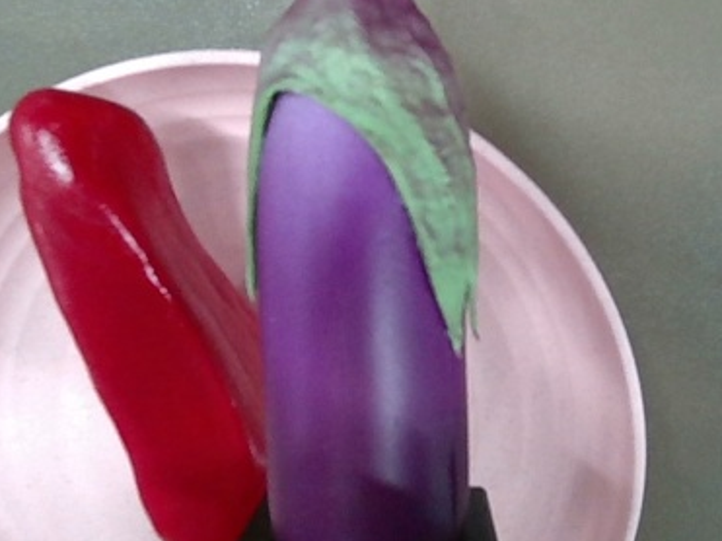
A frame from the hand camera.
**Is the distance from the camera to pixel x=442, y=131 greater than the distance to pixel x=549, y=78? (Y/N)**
N

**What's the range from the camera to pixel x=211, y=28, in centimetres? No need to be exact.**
20

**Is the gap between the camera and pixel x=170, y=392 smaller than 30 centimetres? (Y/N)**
Y

